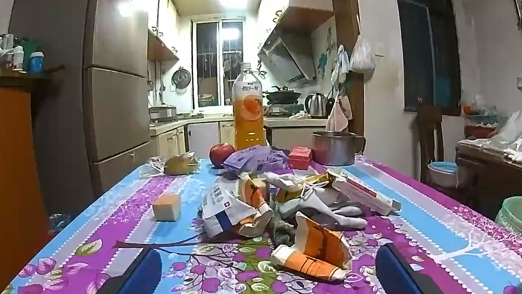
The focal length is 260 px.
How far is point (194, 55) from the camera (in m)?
3.346
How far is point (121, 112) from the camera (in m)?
0.947
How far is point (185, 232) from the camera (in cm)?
36.7
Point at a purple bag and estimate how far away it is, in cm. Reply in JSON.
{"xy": [257, 159], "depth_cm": 64.7}
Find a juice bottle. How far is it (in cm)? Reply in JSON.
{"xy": [247, 90], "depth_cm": 67.8}
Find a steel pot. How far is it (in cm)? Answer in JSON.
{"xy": [331, 147], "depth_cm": 73.7}
